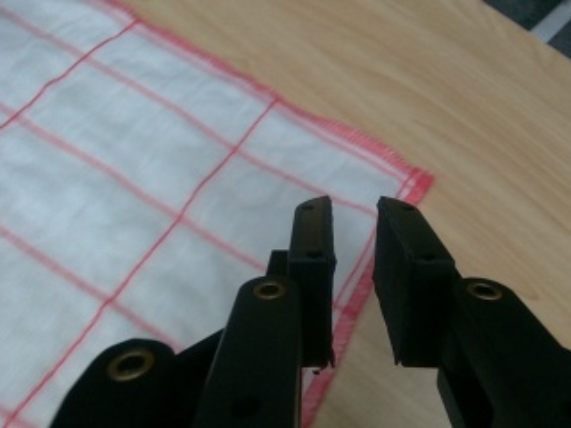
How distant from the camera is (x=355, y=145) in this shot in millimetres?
209

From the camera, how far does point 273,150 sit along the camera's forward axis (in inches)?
7.94

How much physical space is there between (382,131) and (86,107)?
0.508ft

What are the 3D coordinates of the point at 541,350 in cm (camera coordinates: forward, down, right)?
(5.2, 2.0, 3.7)

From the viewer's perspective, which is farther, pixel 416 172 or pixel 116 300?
pixel 416 172

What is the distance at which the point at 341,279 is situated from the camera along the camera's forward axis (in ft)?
0.57

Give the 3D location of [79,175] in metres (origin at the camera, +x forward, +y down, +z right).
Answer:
(0.184, -0.018, -0.094)

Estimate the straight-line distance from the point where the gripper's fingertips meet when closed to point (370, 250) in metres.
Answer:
0.07

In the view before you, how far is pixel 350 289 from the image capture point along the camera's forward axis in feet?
0.56

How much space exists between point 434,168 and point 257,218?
0.10m

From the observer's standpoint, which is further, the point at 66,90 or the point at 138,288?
the point at 66,90

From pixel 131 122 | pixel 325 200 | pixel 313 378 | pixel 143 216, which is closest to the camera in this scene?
pixel 325 200

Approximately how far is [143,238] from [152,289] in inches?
0.94

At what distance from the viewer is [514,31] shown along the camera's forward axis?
27.4 centimetres

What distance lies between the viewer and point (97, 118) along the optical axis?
199 mm

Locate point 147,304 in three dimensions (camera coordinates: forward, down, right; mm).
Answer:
(161, 36, -56)

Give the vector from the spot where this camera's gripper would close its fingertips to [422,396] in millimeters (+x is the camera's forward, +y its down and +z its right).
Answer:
(44, 69, 39)

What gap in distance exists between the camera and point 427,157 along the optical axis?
0.693 feet

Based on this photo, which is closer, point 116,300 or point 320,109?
point 116,300

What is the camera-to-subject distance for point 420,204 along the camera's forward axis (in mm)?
197

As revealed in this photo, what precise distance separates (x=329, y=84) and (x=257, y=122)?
0.05m

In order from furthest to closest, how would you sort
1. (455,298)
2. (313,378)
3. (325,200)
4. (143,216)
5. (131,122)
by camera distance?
(131,122), (143,216), (313,378), (325,200), (455,298)

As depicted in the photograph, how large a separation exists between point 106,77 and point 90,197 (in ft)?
0.24

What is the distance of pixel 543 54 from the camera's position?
26.6cm

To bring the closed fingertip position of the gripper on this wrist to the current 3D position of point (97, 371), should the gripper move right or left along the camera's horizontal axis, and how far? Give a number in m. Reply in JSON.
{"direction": "left", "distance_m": 0.045}

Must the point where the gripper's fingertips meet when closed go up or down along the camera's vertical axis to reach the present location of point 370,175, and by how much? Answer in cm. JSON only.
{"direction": "up", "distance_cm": 2.7}

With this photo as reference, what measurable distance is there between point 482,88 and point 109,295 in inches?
9.55
